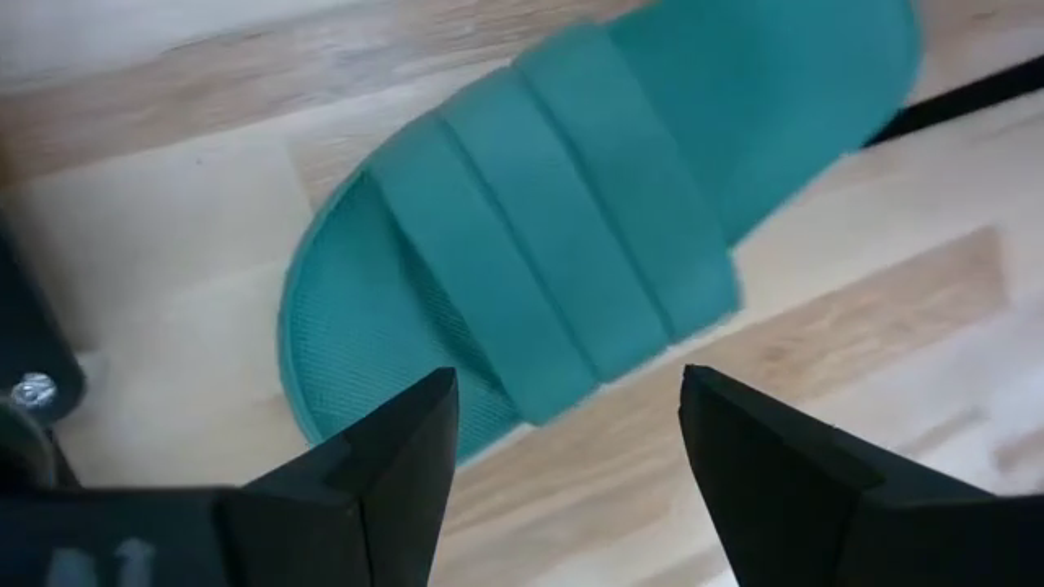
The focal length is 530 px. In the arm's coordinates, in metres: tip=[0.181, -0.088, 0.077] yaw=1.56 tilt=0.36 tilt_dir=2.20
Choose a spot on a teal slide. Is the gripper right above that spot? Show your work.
Teal slide: at (513, 258)
Where the gripper would land: (507, 336)
Gap right in the picture ~ 0.001 m
Gap up in the picture ~ 0.024 m
Picture right, in the arm's axes = (cos(yaw), sin(yaw)) = (cos(1.56), sin(1.56)) = (0.011, 1.000)
Picture up, in the arm's axes = (-sin(yaw), cos(yaw)) = (-1.000, 0.011)
Move = gap right * picture right + gap up * picture up = 0.001 * (0.011, 1.000) + 0.024 * (-1.000, 0.011) = (-0.024, 0.001) m
Goal = tip + move = (0.181, -0.088) + (-0.024, 0.001) = (0.157, -0.087) m
Distance to move = sqrt((-0.024)**2 + 0.001**2) = 0.024 m
Lined up (within 0.02 m)? 0.024 >= 0.02, so no
